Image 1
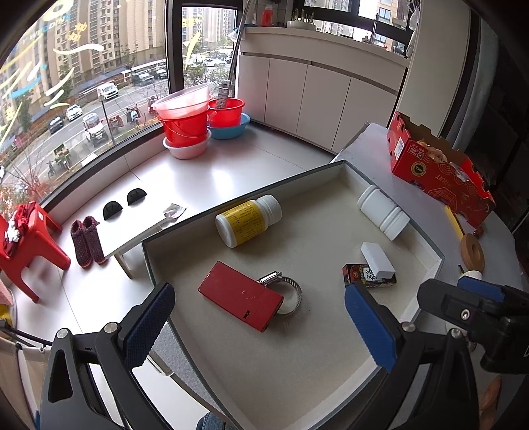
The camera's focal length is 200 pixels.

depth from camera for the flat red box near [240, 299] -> around 15.5 cm
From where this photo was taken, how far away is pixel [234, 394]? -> around 12.1 cm
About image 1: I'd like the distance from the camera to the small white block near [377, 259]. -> around 18.3 cm
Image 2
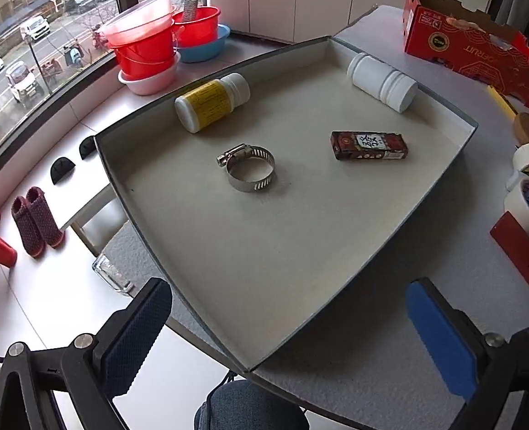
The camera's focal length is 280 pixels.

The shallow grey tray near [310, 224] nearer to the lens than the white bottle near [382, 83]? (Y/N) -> Y
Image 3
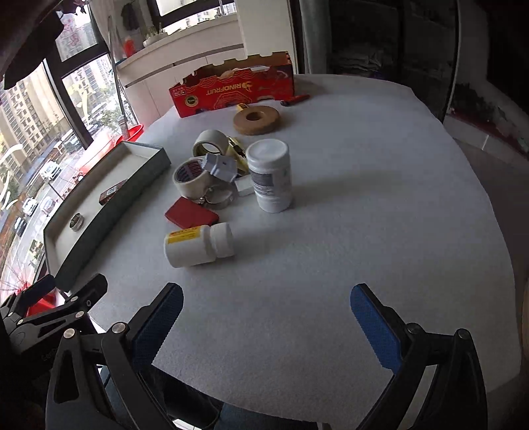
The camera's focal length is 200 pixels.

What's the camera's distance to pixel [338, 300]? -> around 15.6 cm
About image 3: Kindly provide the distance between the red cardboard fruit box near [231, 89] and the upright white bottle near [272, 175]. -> around 34.2 cm
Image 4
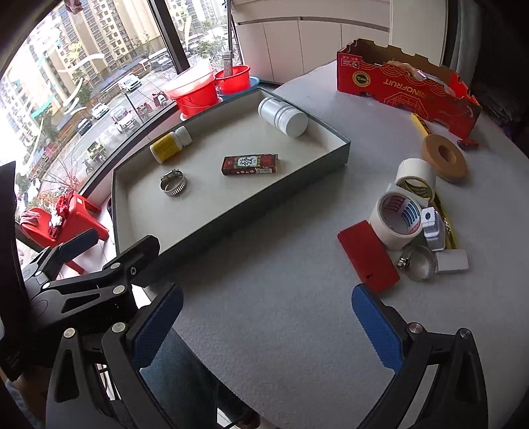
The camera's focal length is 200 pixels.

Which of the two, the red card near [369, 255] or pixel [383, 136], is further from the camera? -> pixel [383, 136]
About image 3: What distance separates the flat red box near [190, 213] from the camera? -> around 22.1 cm
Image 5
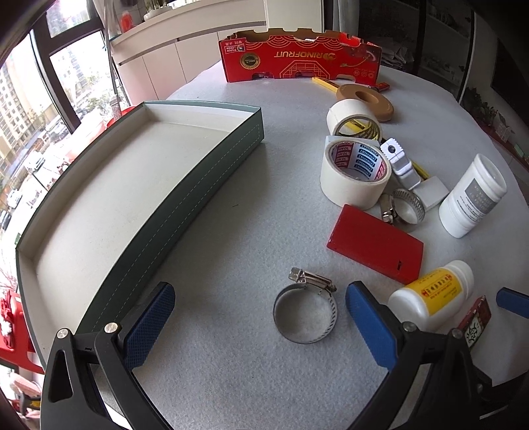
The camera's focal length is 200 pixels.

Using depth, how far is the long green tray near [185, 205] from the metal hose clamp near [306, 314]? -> around 10.3 cm
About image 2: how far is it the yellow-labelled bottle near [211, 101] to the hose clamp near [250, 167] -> around 6.7 cm
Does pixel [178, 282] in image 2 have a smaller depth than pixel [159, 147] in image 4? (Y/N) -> Y
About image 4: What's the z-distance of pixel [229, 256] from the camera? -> around 19.8 cm
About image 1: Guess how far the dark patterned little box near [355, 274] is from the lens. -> around 18.2 cm
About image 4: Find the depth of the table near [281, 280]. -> around 17.9 cm
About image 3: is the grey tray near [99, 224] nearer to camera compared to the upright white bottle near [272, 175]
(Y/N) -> N
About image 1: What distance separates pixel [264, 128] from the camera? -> around 154.6 cm
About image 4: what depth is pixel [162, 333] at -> around 7.8 cm
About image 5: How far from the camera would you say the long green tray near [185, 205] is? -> around 13.1 cm
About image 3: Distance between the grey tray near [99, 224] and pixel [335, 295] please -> around 31.4 cm
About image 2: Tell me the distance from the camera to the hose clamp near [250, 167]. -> around 21.2 cm
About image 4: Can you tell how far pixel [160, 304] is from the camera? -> around 8.3 cm
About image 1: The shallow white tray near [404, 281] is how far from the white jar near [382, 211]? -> around 9.1 cm
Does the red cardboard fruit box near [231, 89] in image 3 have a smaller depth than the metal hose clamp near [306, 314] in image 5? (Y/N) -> N
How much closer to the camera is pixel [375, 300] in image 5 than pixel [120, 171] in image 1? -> 99.7 cm
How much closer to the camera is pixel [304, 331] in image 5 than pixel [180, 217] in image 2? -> 9.2 cm
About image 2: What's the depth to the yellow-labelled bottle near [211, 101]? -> around 21.7 cm
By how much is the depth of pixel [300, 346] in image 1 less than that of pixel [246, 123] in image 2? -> 9.2 cm
